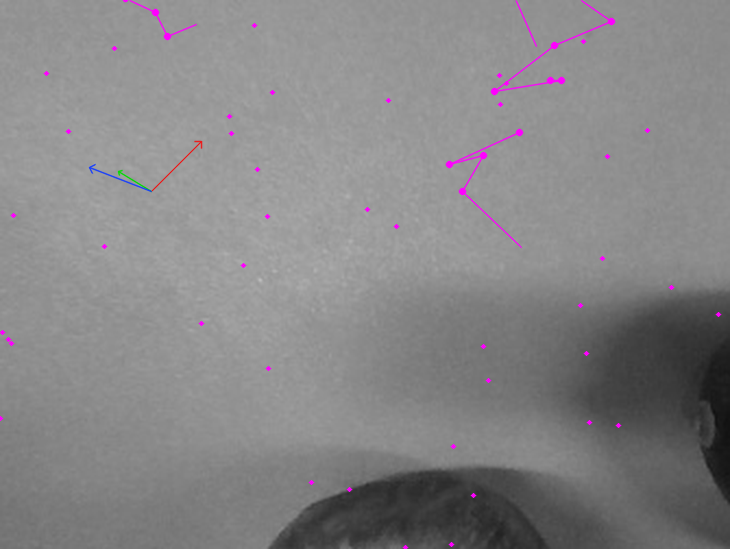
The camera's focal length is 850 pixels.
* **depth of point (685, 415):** 19 cm
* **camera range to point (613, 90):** 20 cm
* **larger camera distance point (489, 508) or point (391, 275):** point (391, 275)
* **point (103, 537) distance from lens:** 22 cm
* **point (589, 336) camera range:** 20 cm
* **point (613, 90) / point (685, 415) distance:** 8 cm
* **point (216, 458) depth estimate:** 21 cm
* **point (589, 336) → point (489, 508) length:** 5 cm
